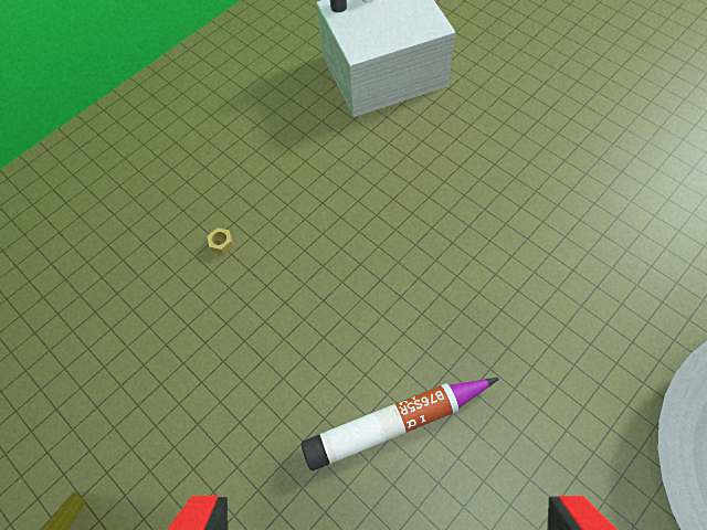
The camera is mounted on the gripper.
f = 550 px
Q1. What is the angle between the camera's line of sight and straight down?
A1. 27°

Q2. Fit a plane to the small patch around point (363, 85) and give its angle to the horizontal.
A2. 90°

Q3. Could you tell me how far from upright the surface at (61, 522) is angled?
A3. 0°

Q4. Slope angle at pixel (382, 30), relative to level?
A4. 0°

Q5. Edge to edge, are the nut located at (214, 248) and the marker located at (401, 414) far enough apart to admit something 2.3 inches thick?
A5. Yes

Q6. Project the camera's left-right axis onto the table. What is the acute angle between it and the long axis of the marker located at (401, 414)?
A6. 21°

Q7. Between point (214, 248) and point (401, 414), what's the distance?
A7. 5.5 inches

